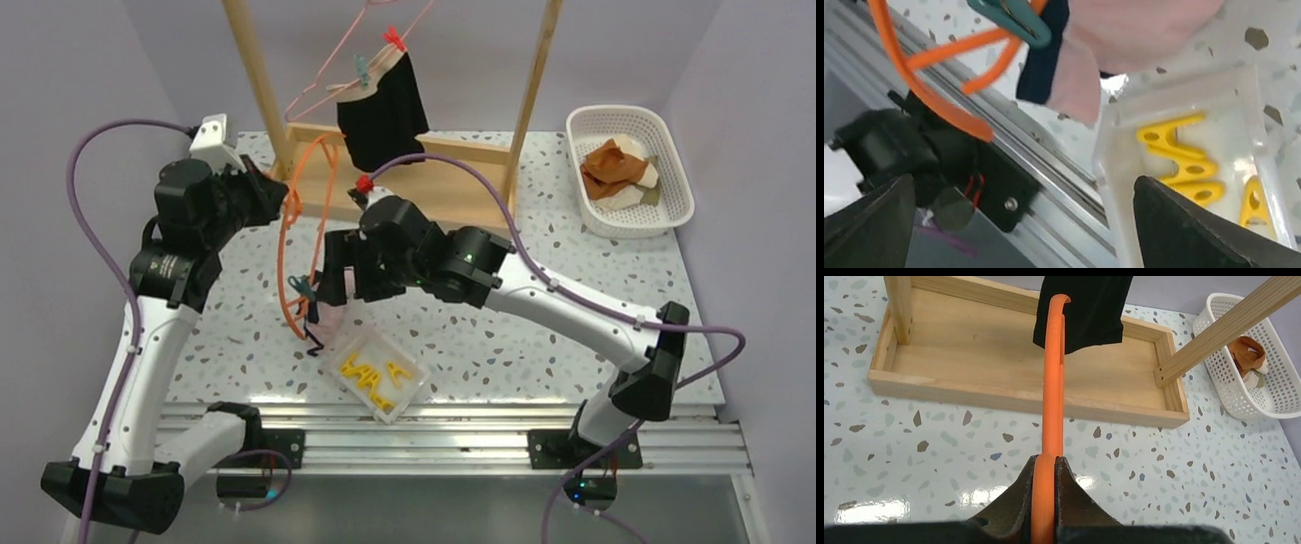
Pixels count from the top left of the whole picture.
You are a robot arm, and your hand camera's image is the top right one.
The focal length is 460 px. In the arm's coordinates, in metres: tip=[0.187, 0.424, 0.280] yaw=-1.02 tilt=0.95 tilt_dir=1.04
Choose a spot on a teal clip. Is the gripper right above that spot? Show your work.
Teal clip: at (1001, 1)
Spot straight below the gripper: (1206, 135)
Gap right in the picture ≈ -0.030 m
Gap up in the picture ≈ 0.069 m
Picture right, in the arm's axes = (cos(yaw), sin(yaw)) = (cos(-1.02), sin(-1.02)) = (0.523, -0.852)
Picture up, in the arm's axes = (-sin(yaw), cos(yaw)) = (0.852, 0.523)
Move = gap right × picture right + gap up × picture up = -0.030 × (0.523, -0.852) + 0.069 × (0.852, 0.523) = (0.043, 0.062) m
New position = tip + move = (0.187, 0.424) + (0.043, 0.062) = (0.230, 0.486) m
Distance to move = √(0.043² + 0.062²) = 0.075 m
Lined up (within 0.02 m)? 0.075 ≥ 0.02, so no
